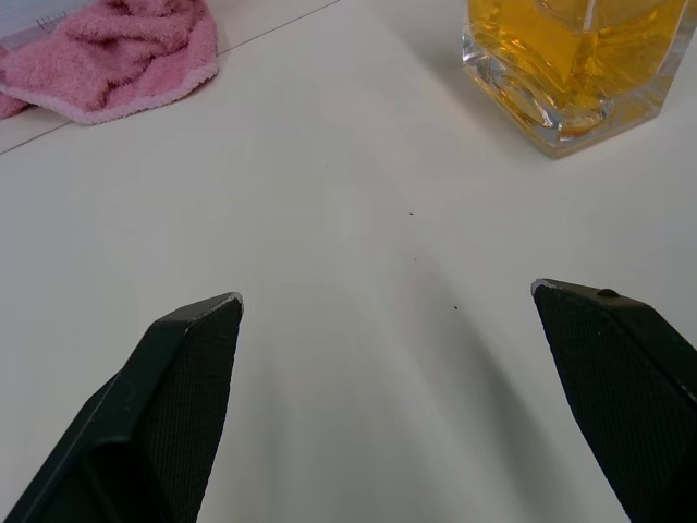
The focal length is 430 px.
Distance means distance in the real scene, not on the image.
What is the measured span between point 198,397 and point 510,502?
0.091m

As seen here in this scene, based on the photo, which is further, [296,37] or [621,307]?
[296,37]

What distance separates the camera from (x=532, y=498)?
0.114m

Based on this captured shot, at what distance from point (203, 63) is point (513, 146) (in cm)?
20.9

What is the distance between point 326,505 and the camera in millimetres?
124

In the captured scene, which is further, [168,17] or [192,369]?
[168,17]

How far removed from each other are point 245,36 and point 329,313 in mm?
250

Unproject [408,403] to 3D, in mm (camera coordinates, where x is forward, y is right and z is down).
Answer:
(137, 20, 45)

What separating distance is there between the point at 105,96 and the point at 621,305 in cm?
33.3

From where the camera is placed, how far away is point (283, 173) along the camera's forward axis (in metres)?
0.215

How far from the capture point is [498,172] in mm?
184

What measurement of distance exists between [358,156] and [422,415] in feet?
0.415

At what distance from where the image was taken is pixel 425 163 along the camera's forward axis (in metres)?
0.196

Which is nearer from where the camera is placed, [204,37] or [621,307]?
[621,307]

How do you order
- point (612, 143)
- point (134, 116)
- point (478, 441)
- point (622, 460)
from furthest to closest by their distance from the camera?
point (134, 116), point (612, 143), point (478, 441), point (622, 460)

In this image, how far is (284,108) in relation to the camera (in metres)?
0.249

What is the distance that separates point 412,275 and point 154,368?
0.373 feet

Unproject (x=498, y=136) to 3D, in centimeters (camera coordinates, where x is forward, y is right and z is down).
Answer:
(19.5, 6.9, -5.7)

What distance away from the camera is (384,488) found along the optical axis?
0.407 ft

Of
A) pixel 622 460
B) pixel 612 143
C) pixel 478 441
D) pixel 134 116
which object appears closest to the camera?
pixel 622 460

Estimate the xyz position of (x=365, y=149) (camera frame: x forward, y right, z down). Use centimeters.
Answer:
(21.1, 0.9, -5.5)

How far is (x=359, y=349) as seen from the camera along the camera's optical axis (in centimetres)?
15.1

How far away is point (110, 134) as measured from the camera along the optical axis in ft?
0.933
